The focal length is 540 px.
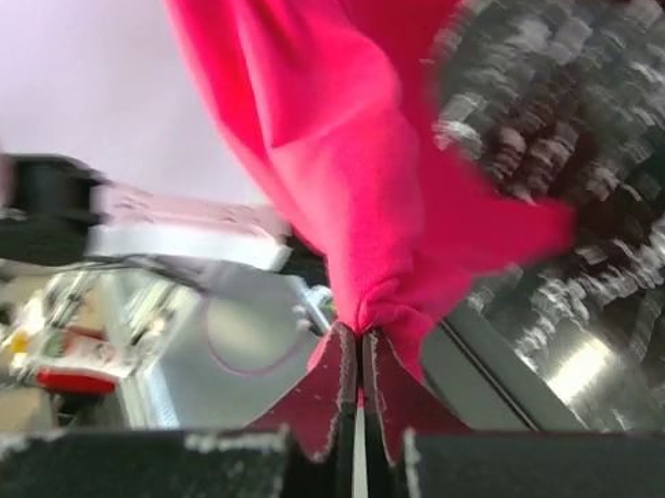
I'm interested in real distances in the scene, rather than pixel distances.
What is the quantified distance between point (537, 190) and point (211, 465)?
58.8 centimetres

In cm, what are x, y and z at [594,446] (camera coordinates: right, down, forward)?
(1.6, 1.2, 3.2)

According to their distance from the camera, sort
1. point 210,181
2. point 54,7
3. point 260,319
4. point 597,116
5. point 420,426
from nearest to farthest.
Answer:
1. point 420,426
2. point 597,116
3. point 54,7
4. point 260,319
5. point 210,181

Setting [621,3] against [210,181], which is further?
[210,181]

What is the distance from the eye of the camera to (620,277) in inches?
19.04

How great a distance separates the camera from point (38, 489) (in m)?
0.03

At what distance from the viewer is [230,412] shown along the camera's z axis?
827 mm

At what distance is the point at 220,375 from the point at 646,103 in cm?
70.0

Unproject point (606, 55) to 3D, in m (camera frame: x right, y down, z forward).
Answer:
(0.292, -0.207, 0.554)

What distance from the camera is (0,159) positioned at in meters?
0.49

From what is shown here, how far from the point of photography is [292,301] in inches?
31.45

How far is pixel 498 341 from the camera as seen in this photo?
21.75 inches

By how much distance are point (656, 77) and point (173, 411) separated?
0.86 metres

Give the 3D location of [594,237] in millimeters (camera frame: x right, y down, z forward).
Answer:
(258, -12, 512)

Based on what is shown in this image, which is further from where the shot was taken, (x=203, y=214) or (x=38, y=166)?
(x=203, y=214)

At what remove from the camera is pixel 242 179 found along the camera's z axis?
93.9 cm

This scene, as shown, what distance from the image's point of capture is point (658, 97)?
50.4 cm

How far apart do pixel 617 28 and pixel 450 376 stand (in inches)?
16.37

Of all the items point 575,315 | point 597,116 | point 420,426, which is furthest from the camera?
point 597,116

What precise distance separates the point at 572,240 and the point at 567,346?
4.25 inches

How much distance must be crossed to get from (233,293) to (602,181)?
60.1 centimetres

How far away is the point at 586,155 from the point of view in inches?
21.28

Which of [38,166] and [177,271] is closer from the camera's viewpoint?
[38,166]
